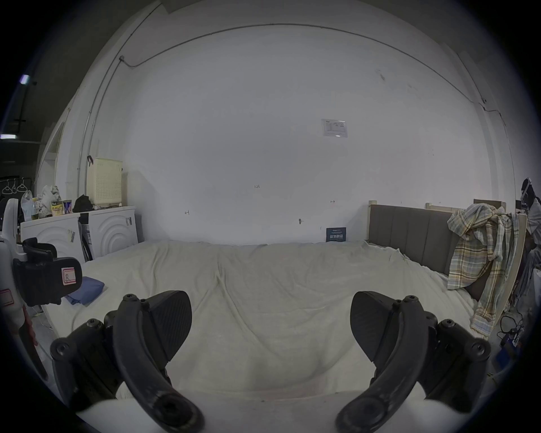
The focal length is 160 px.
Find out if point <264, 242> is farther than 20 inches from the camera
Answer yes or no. yes
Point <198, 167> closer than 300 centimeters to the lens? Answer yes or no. yes
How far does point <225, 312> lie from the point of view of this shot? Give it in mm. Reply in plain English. Point <225, 312> has a depth from the camera of 438 millimeters.
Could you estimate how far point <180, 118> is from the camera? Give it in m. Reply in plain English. In camera coordinates, point <180, 118> has a depth of 1.212 meters.
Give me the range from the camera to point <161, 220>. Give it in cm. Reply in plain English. Looking through the camera, point <161, 220> is about 133.2 centimeters away.
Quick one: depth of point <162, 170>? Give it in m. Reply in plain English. The z-distance from the camera to point <162, 170> is 1.279 meters.
